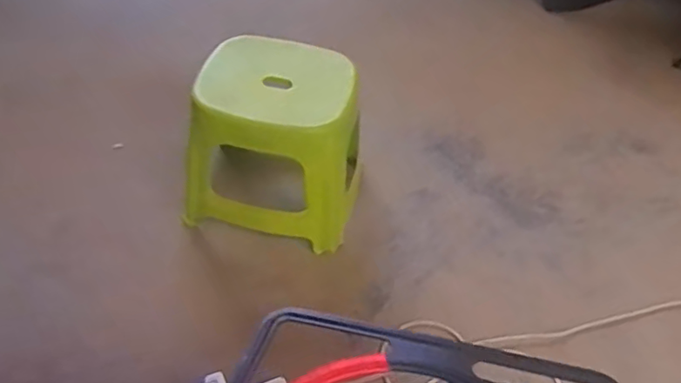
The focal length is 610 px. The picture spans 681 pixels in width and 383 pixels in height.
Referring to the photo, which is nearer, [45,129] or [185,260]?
[185,260]

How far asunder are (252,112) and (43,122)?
73.3cm

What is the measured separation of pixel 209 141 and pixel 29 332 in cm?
50.0

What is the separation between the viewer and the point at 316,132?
1.11 metres

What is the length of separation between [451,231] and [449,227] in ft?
0.04

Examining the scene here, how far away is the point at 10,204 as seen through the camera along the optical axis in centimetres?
131.6

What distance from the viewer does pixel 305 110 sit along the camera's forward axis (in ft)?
3.85

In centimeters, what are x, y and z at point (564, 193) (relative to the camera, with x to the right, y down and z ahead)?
(57.4, 0.6, 155.9)

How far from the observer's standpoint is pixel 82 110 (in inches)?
64.69

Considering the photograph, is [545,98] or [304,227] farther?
[545,98]

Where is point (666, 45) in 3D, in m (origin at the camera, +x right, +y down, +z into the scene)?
(1.058, -0.473, 1.977)

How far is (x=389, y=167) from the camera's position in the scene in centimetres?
166.6

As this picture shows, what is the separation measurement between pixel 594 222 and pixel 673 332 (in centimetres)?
33.2

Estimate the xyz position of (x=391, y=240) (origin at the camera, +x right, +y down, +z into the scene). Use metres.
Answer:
(0.115, 0.111, 1.373)

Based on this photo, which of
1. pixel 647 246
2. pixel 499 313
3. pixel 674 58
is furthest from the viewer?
pixel 674 58

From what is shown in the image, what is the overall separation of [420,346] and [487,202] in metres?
0.95

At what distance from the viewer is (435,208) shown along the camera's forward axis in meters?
1.43

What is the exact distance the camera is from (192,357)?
1132 mm

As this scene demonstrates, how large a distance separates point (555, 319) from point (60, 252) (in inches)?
40.00

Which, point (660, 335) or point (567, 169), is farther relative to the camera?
point (567, 169)

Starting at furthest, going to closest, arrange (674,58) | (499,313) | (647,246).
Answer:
(674,58) → (647,246) → (499,313)

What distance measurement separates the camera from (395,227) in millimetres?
1423

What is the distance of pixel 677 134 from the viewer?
179.2 centimetres
